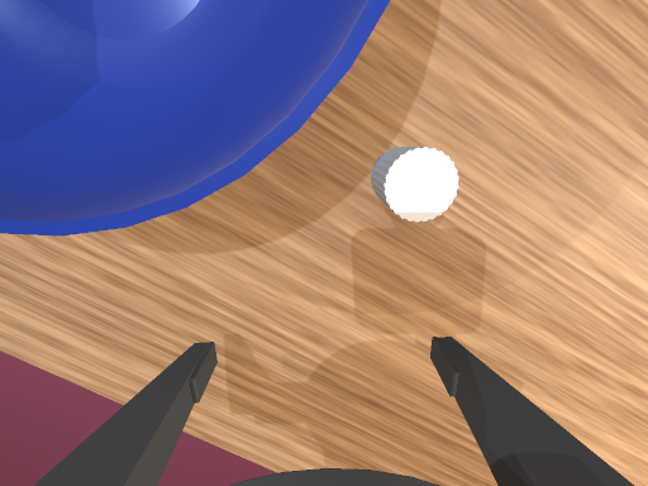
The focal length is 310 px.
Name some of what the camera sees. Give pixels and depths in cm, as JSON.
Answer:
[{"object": "cap", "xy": [415, 181], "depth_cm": 7.9}]

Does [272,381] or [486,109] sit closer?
[486,109]

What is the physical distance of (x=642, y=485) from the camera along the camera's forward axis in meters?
0.146

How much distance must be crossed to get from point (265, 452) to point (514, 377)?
116 mm

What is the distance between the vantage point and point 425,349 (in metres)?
0.125

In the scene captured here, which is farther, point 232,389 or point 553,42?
point 232,389

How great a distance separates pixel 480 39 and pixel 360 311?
0.322ft

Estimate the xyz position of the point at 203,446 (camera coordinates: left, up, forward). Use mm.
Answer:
(396, -665, 1004)

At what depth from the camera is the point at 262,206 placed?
0.108m

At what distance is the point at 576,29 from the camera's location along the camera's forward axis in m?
0.091

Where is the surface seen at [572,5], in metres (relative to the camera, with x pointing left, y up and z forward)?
(-0.072, 0.069, 0.089)

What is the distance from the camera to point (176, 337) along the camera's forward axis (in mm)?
124

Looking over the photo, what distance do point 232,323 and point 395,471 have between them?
10.6 centimetres

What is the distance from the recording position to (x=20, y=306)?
12.1 centimetres

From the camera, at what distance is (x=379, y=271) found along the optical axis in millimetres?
115

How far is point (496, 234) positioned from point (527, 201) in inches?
0.58

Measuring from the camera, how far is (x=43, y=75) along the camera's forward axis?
0.293 ft
